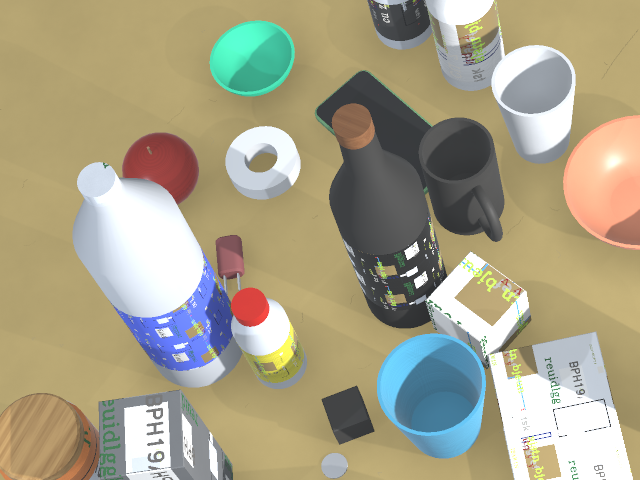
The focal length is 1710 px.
depth of the bowl at (x=252, y=58): 6ft
the surface at (x=255, y=59) range from camera: 6ft
lens-to-bottle at (x=384, y=223) distance: 4ft
